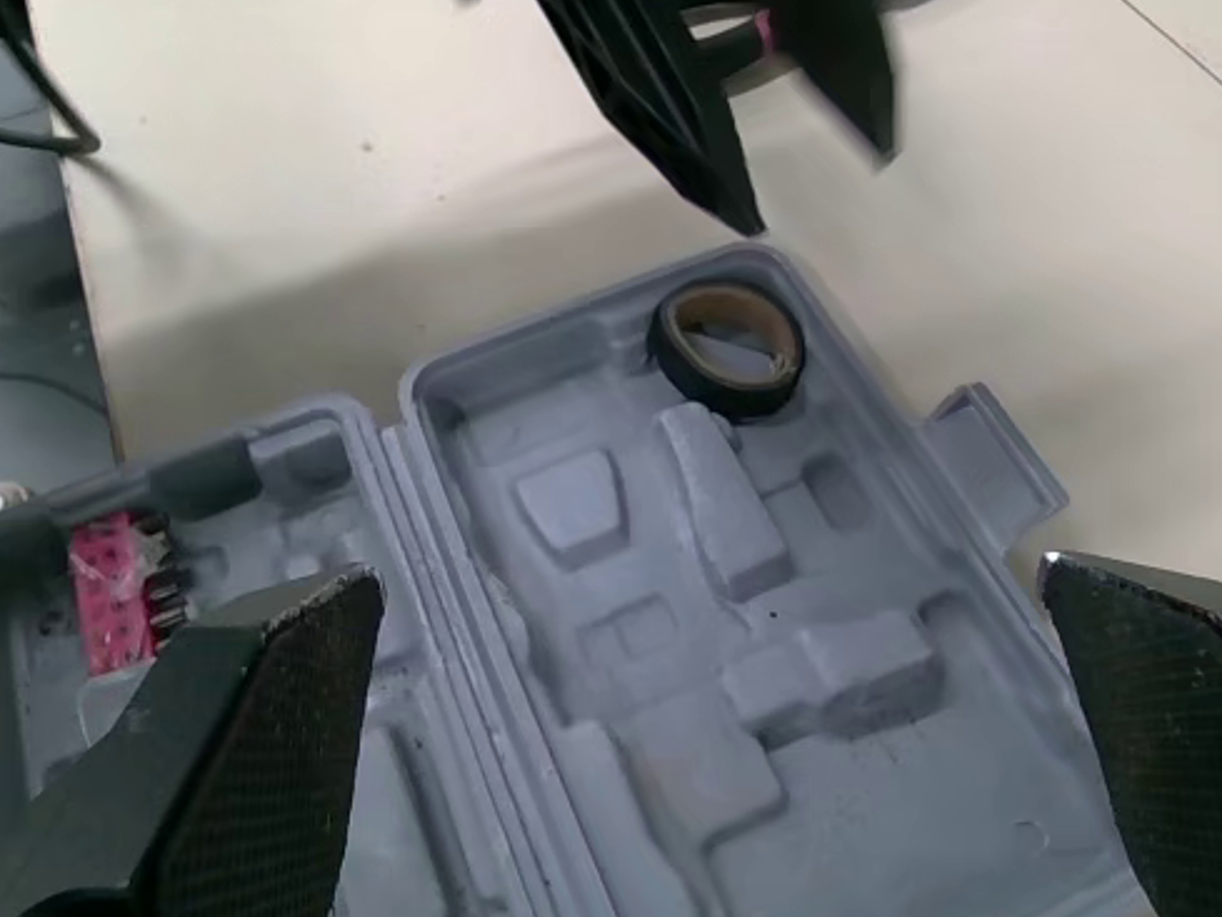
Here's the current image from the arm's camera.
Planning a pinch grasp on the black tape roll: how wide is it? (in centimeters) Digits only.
4.5

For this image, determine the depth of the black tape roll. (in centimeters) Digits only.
29.1

